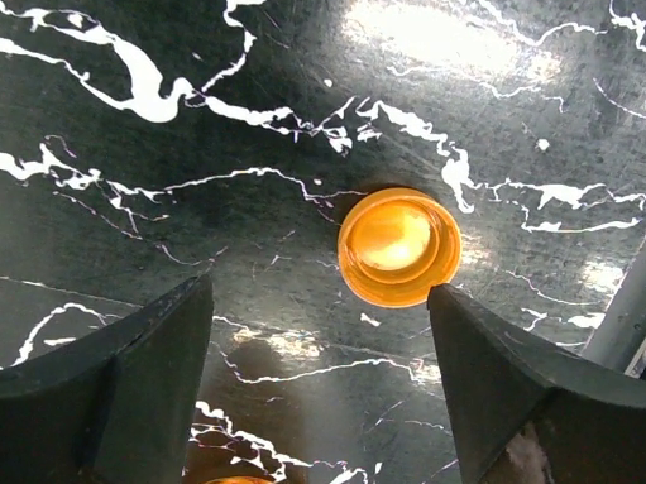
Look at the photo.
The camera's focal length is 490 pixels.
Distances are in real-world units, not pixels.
d(point x=331, y=434, point x=129, y=383) = 13.2 cm
farther target (point x=527, y=177, point x=331, y=434) = Point x=331, y=434
point x=511, y=41 to point x=24, y=183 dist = 15.9 cm
point x=14, y=77 vs point x=129, y=383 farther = Point x=14, y=77
estimated depth of point x=511, y=41 = 14.7 cm
point x=527, y=177 / point x=14, y=77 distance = 16.4 cm
